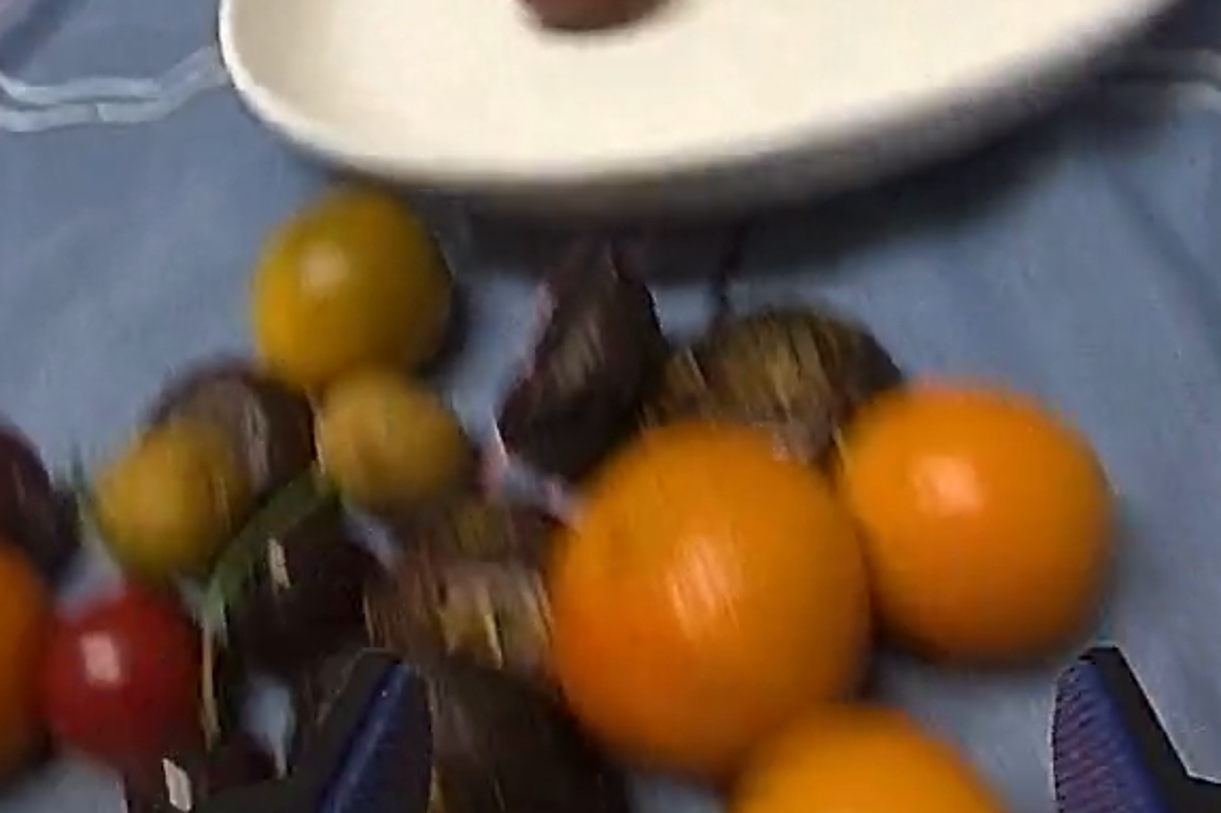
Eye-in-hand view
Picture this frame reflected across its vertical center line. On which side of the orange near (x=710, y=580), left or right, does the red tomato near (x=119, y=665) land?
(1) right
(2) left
(1) right
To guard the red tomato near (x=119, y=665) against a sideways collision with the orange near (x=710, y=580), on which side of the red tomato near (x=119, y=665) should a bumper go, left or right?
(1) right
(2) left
(1) right
